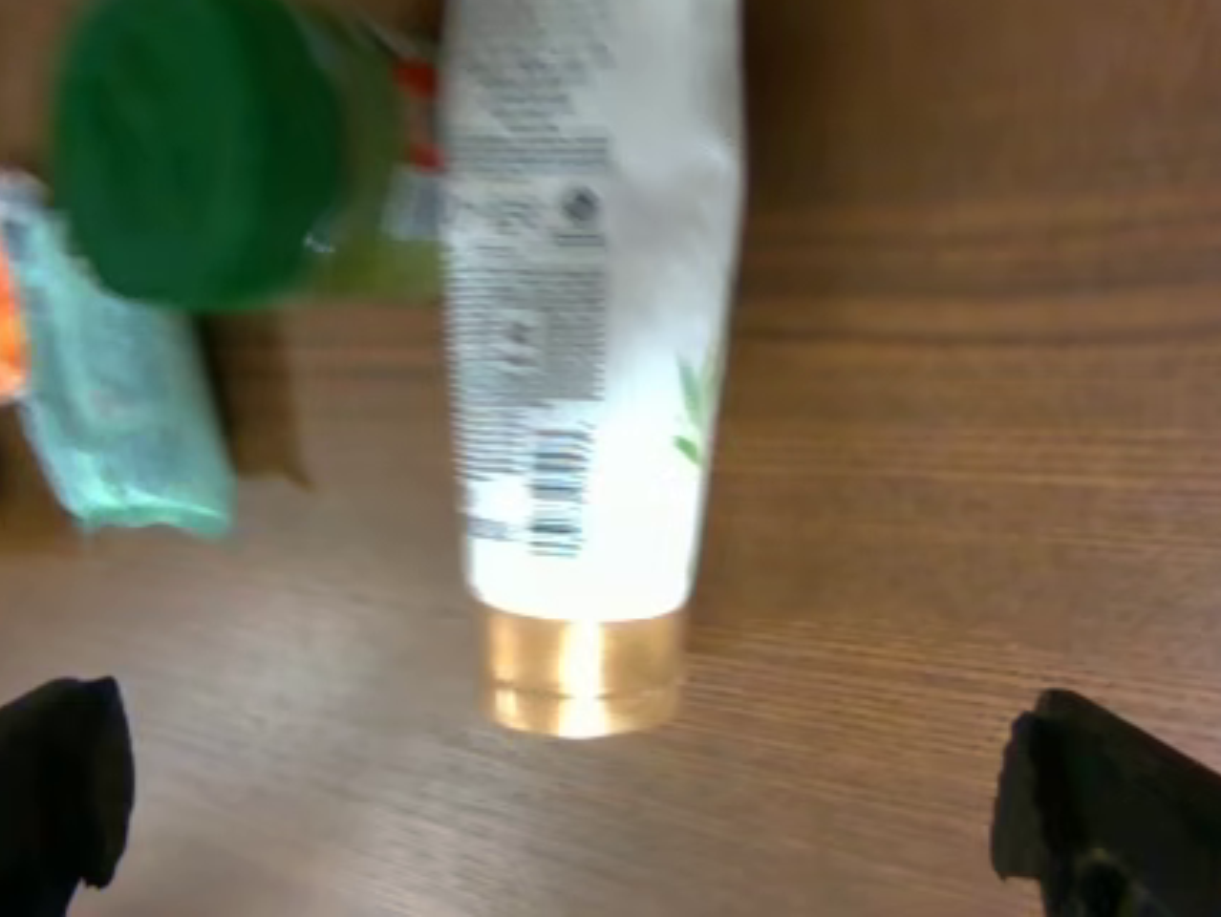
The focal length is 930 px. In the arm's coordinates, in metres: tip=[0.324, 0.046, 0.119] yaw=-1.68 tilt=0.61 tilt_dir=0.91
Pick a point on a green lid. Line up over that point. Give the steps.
Green lid: at (199, 113)
Where the gripper would land: (849, 498)
Gap right in the picture ≈ -0.100 m
Gap up in the picture ≈ 0.078 m
Picture right, in the arm's axes = (cos(yaw), sin(yaw)) = (cos(-1.68), sin(-1.68)) = (-0.109, -0.994)
Picture up, in the arm's axes = (-sin(yaw), cos(yaw)) = (0.994, -0.109)
Move = gap right × picture right + gap up × picture up = -0.100 × (-0.109, -0.994) + 0.078 × (0.994, -0.109) = (0.088, 0.091) m
Target = tip + move = (0.324, 0.046) + (0.088, 0.091) = (0.412, 0.137) m
Length of the move = √(0.088² + 0.091²) = 0.127 m
Lined up before the move (within 0.02 m)? 0.127 ≥ 0.02, so no
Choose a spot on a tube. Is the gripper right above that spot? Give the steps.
Tube: at (594, 101)
Where the gripper would land: (849, 498)
Gap right in the picture ≈ -0.047 m
Gap up in the picture ≈ 0.083 m
Picture right, in the arm's axes = (cos(yaw), sin(yaw)) = (cos(-1.68), sin(-1.68)) = (-0.109, -0.994)
Picture up, in the arm's axes = (-sin(yaw), cos(yaw)) = (0.994, -0.109)
Move = gap right × picture right + gap up × picture up = -0.047 × (-0.109, -0.994) + 0.083 × (0.994, -0.109) = (0.088, 0.038) m
Target = tip + move = (0.324, 0.046) + (0.088, 0.038) = (0.412, 0.084) m
Length of the move = √(0.088² + 0.038²) = 0.096 m
Lined up (within 0.02 m)? 0.096 ≥ 0.02, so no
